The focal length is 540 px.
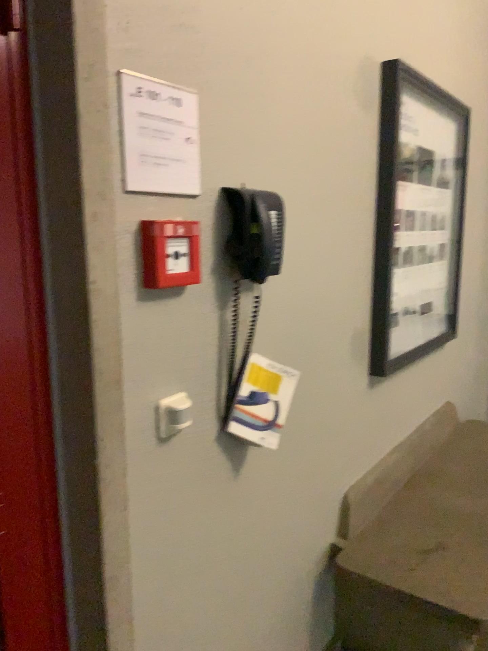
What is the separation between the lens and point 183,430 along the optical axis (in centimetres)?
119

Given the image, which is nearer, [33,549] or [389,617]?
[33,549]

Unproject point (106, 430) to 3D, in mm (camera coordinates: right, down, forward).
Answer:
(-247, 202, 985)

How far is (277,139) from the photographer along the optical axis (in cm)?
139

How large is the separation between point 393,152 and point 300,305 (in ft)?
2.59

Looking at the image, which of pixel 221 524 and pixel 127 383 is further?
pixel 221 524

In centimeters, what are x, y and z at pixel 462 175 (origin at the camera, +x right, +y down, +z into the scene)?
(109, -71, 271)

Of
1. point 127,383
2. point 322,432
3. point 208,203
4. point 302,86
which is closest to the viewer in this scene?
point 127,383

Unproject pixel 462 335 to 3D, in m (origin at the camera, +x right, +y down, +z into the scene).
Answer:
(1.23, 0.10, 3.04)

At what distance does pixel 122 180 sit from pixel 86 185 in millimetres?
100

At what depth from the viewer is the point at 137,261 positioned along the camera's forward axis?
3.47ft

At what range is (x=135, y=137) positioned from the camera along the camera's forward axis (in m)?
1.02

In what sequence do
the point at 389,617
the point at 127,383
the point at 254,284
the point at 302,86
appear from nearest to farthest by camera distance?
the point at 127,383 → the point at 254,284 → the point at 302,86 → the point at 389,617

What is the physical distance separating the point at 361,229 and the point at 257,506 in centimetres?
96

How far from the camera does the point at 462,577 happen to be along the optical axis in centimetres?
170

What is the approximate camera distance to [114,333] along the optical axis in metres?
0.97

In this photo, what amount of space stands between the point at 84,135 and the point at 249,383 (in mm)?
697

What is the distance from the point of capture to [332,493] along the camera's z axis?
6.10 ft

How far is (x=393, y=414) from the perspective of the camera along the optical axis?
89.0 inches

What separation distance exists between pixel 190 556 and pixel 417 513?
3.72 ft

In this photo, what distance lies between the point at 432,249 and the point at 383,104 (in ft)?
2.42

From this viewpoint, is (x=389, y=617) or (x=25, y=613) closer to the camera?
(x=25, y=613)

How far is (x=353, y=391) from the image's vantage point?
1.91 m
